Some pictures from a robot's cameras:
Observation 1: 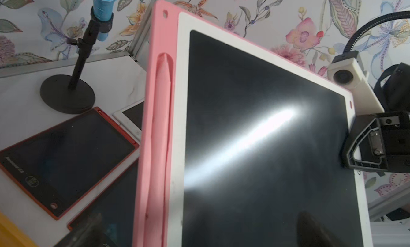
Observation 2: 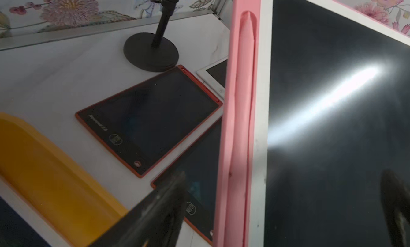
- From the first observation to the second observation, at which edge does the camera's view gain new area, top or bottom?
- Bottom.
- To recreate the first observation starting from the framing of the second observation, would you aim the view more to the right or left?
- Right.
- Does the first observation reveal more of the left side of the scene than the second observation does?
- No.
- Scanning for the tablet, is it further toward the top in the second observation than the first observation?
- Yes.
